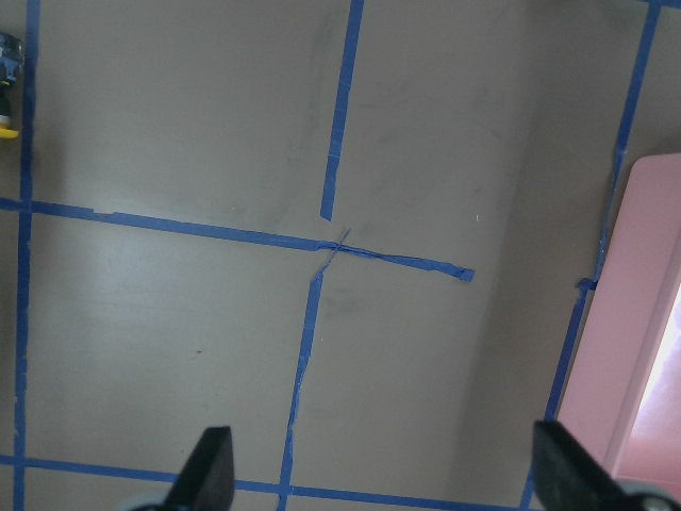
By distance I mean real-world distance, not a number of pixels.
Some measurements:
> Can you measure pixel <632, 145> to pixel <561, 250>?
0.104 metres
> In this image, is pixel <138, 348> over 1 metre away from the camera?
No
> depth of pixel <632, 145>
0.414 metres
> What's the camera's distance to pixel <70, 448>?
0.449 metres
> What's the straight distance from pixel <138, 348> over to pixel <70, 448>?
0.119 metres
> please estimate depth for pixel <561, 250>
0.430 metres
